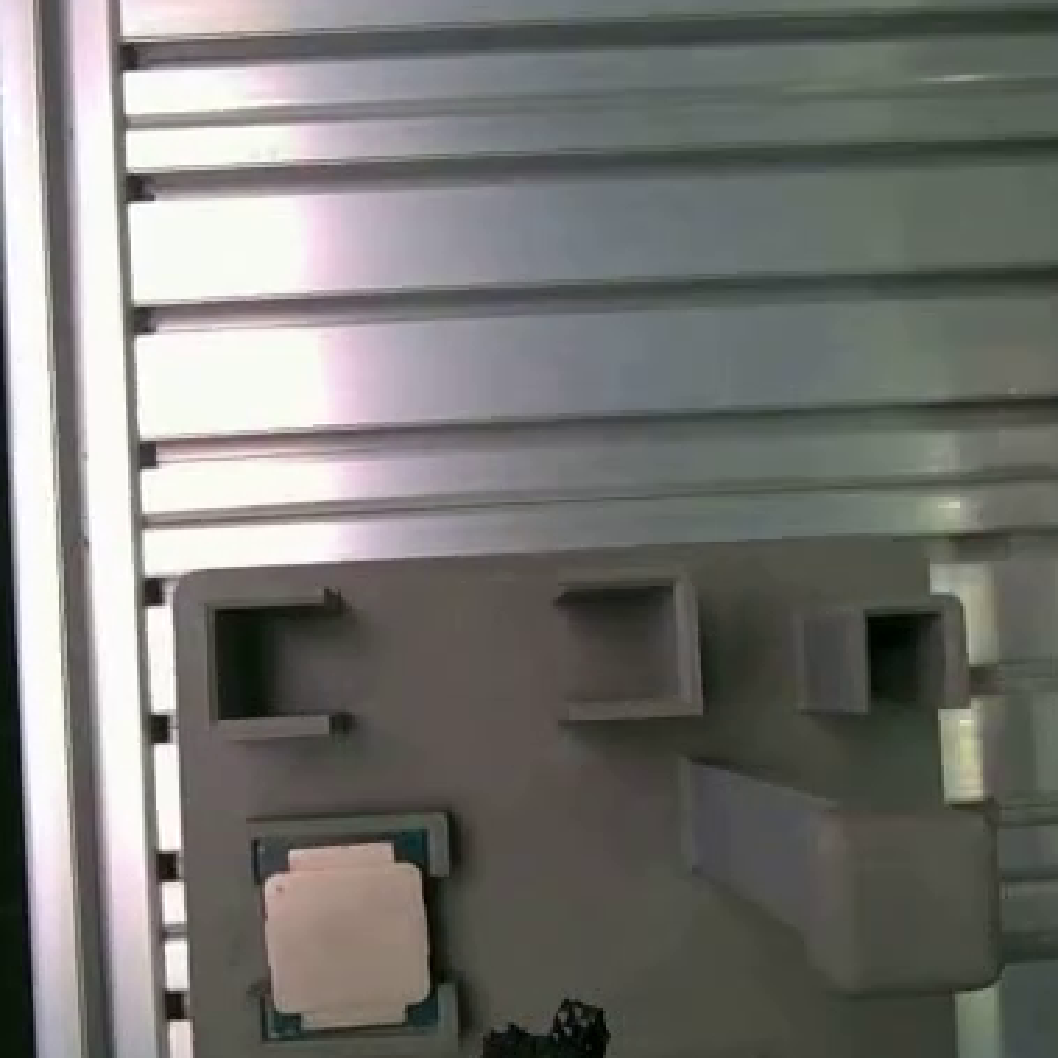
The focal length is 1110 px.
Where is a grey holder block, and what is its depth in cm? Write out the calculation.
Position in the image: (889, 894)
Endpoints: (822, 969), (852, 809)
Apparent span = sqrt((852 - 822)^2 + (969 - 809)^2) = 163 px
Actual span ≈ 2.7 cm
Distance = focal length * actual span / apparent span = 1110 * 2.7 / 163 = 18.4 cm
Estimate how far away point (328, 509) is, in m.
0.325
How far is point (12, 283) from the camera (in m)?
0.322
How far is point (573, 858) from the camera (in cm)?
31.6
